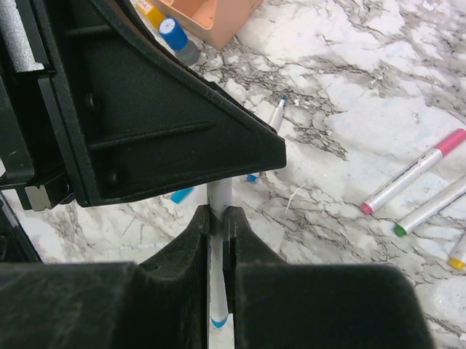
[INFO] range to the pink pen cap at [442, 145]: 28 centimetres.
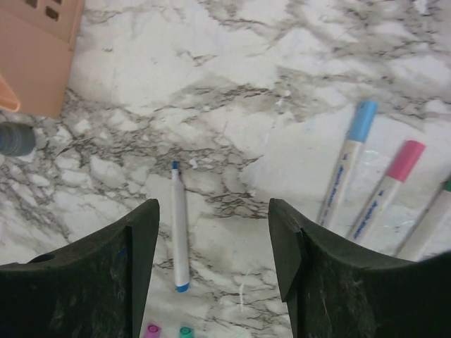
[INFO] range to the white pen at [367, 108]: 20 centimetres.
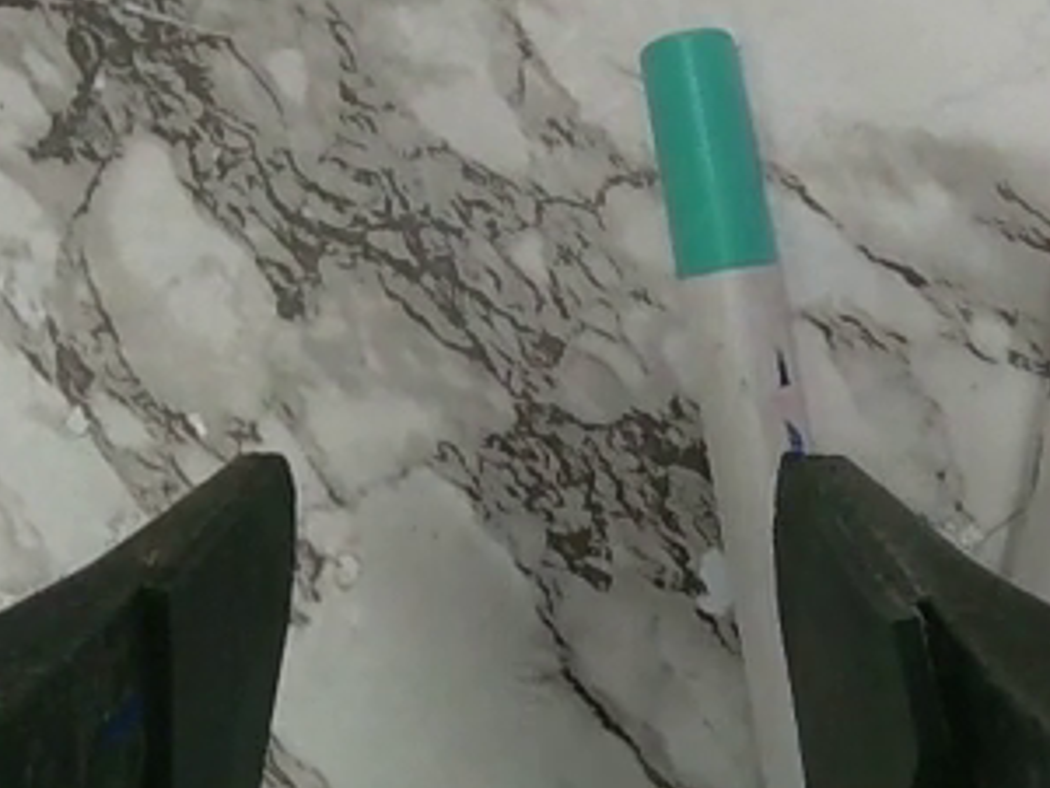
[INFO] range to the teal cap at [698, 89]: 17 centimetres.
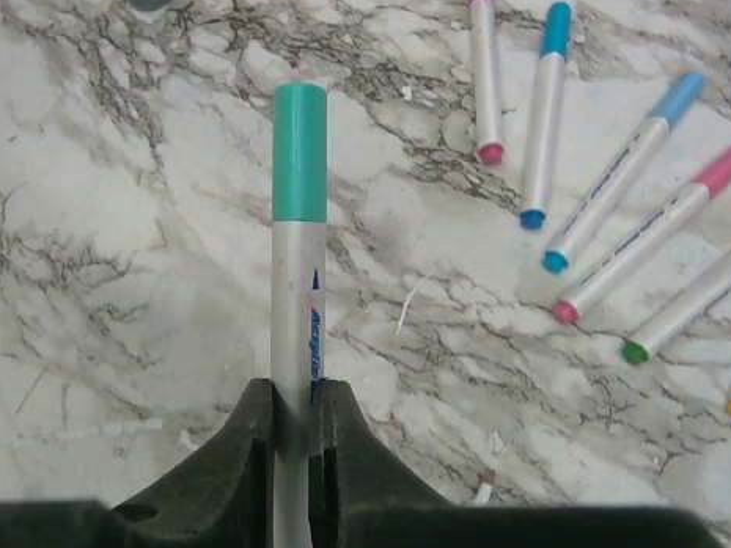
[INFO] range to the pink-capped pen at [694, 195]: 29 centimetres.
